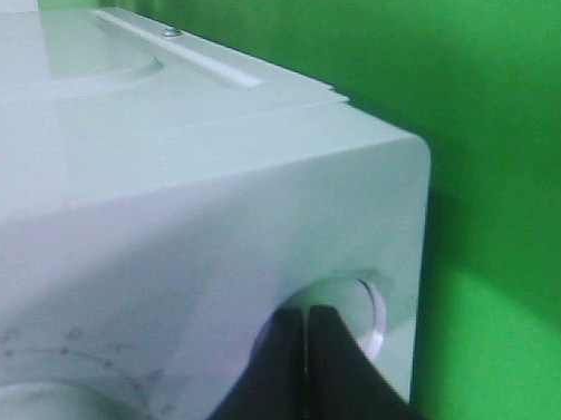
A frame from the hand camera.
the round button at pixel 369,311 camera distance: 126 mm.
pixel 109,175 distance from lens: 98 mm.
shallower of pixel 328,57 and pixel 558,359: Pixel 558,359.
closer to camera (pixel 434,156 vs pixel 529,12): Pixel 529,12.
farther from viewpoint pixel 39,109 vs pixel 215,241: Pixel 39,109.
